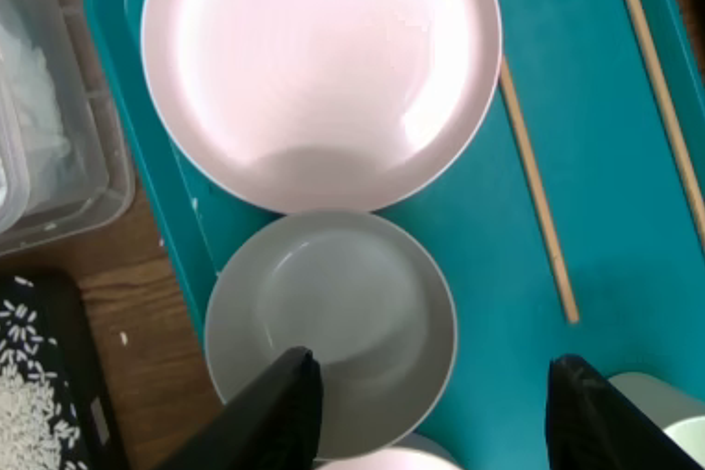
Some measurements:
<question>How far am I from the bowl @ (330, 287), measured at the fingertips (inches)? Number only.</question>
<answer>9.6</answer>
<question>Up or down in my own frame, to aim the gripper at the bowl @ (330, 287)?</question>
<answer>down</answer>
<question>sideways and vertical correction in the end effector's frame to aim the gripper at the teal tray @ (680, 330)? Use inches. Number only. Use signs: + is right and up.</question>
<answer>[5.6, -6.5]</answer>
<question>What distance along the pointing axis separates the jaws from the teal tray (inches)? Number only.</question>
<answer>7.9</answer>
